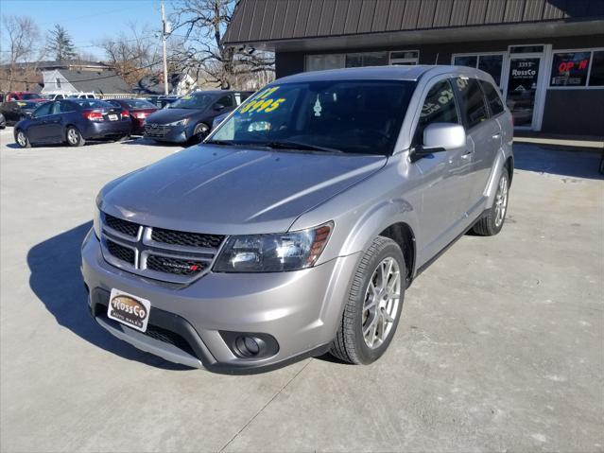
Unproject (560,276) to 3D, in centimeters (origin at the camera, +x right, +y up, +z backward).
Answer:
(230, -44, -422)

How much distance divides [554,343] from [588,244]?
2419 millimetres

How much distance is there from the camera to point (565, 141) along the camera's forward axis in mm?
12704

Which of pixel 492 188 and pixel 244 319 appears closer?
pixel 244 319

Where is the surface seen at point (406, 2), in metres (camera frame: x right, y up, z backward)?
(2.81, 5.99, -12.71)

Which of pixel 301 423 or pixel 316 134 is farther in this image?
pixel 316 134

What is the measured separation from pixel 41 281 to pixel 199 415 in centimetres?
257

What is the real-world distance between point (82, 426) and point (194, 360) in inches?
27.8

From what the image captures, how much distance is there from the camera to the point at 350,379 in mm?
2765

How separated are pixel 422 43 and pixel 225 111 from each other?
662 centimetres

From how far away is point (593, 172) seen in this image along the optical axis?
8.93m

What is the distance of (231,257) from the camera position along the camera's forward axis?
2.29 metres

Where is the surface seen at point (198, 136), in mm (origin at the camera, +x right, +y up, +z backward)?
(-2928, 2553, -13511)

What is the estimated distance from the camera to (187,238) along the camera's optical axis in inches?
93.8

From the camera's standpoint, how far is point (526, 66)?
553 inches

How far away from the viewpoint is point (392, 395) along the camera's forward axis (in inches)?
103

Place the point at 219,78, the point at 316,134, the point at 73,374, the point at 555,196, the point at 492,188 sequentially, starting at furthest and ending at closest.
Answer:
the point at 219,78, the point at 555,196, the point at 492,188, the point at 316,134, the point at 73,374

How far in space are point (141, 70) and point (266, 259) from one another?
71.3m

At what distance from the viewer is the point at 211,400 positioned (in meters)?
2.64

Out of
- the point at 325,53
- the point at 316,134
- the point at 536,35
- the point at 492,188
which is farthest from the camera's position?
the point at 325,53

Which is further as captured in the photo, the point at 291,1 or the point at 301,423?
the point at 291,1

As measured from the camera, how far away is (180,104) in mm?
14543

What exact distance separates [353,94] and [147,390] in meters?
2.47
